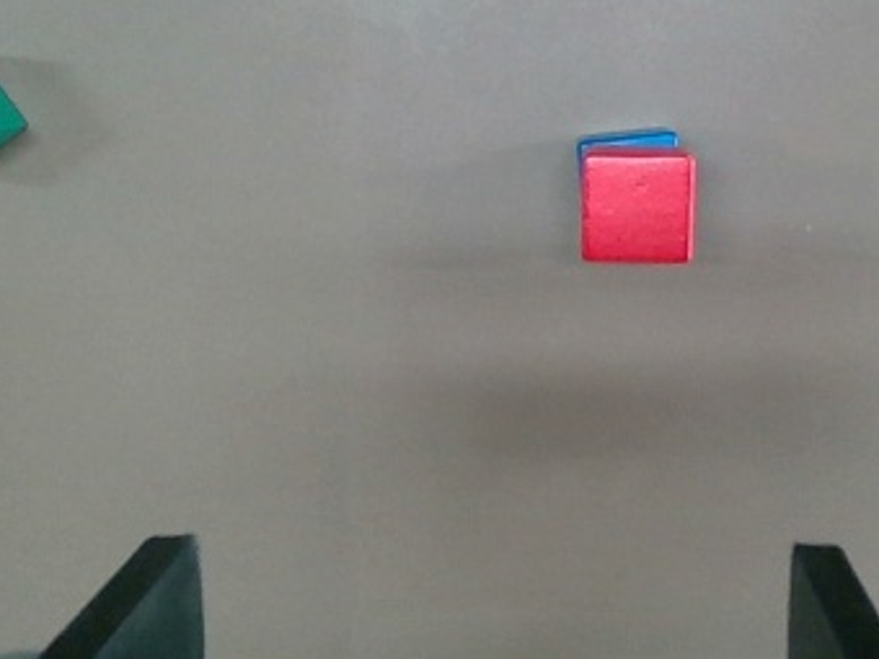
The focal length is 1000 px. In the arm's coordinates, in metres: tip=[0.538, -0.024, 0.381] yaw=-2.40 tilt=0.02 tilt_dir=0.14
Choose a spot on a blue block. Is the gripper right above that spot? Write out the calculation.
Blue block: pixel (642, 138)
Going straight down, the gripper lands at: (557, 237)
Error right in the image ≈ 0.044 m
Error up in the image ≈ 0.055 m
Image right, in the arm's axes = (cos(yaw), sin(yaw)) = (cos(-2.40), sin(-2.40)) = (-0.737, -0.675)
Image up, in the arm's axes = (-sin(yaw), cos(yaw)) = (0.675, -0.737)
Move = error right * image right + error up * image up = 0.044 * (-0.737, -0.675) + 0.055 * (0.675, -0.737) = (0.005, -0.070) m
Goal = tip + move = (0.538, -0.024) + (0.005, -0.070) = (0.543, -0.094) m
Length of the move = sqrt(0.005^2 + (-0.070)^2) = 0.070 m
Lined up (within 0.02 m)? 0.070 >= 0.02, so no
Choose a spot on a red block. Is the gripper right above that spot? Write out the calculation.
Red block: pixel (634, 189)
Going straight down, the gripper lands at: (557, 237)
Error right in the image ≈ 0.037 m
Error up in the image ≈ 0.034 m
Image right, in the arm's axes = (cos(yaw), sin(yaw)) = (cos(-2.40), sin(-2.40)) = (-0.737, -0.675)
Image up, in the arm's axes = (-sin(yaw), cos(yaw)) = (0.675, -0.737)
Move = error right * image right + error up * image up = 0.037 * (-0.737, -0.675) + 0.034 * (0.675, -0.737) = (-0.004, -0.050) m
Goal = tip + move = (0.538, -0.024) + (-0.004, -0.050) = (0.534, -0.074) m
Length of the move = sqrt((-0.004)^2 + (-0.050)^2) = 0.050 m
Lined up (within 0.02 m)? 0.050 >= 0.02, so no
